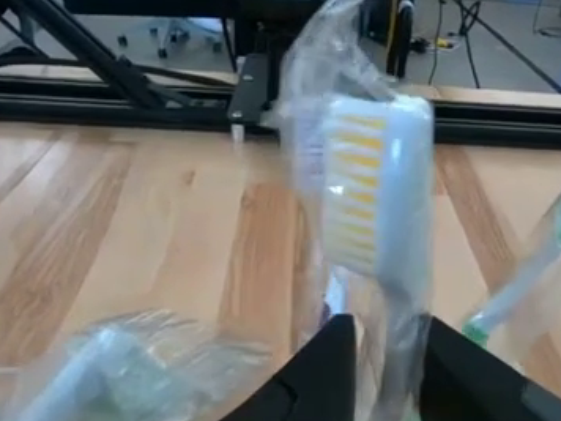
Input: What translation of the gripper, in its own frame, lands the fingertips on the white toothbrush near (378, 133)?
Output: 2 millimeters to the left, 41 millimeters up, 8 millimeters forward
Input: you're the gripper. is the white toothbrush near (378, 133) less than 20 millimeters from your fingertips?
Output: no
